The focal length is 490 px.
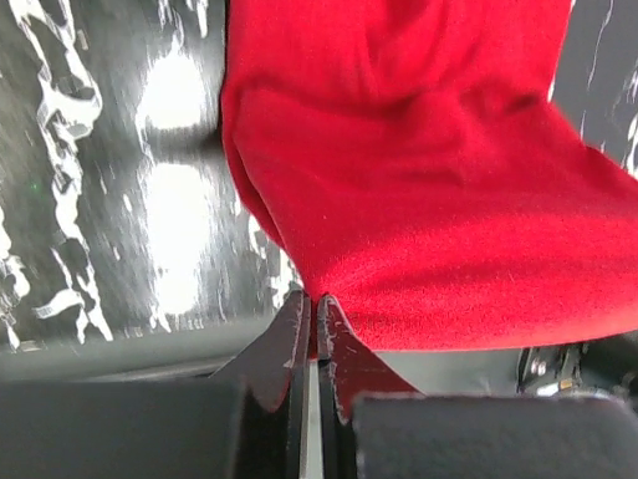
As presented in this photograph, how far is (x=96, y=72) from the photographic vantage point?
0.241m

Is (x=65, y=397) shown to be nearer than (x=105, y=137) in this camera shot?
Yes

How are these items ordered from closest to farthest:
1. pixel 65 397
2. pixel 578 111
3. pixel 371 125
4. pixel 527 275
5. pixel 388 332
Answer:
pixel 65 397 → pixel 388 332 → pixel 527 275 → pixel 371 125 → pixel 578 111

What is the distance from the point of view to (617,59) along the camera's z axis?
396mm

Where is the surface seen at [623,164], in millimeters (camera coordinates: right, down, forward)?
(282, -69, 444)

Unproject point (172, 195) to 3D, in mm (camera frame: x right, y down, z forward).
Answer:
(-84, -25, 278)

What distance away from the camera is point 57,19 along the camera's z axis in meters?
0.227

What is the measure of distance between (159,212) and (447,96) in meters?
0.189

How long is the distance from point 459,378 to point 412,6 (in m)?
0.311

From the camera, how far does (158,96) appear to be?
25.7cm

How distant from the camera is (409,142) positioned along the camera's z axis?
0.907 ft

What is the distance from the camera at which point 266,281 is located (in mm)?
323

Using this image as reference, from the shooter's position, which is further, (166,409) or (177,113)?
(177,113)

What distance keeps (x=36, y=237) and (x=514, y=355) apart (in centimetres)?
41.1

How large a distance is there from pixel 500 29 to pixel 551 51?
5.9 centimetres

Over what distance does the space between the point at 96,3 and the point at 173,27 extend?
0.120 ft

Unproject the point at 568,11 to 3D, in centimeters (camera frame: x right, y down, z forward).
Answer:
(18.1, -16.4, 34.7)

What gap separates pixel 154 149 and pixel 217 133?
0.116 ft

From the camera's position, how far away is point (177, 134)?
0.267 metres

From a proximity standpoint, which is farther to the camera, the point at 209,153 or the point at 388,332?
the point at 209,153

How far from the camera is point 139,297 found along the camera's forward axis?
0.288m

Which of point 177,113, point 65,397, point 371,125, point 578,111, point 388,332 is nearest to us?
point 65,397

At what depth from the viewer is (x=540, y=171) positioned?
0.293m
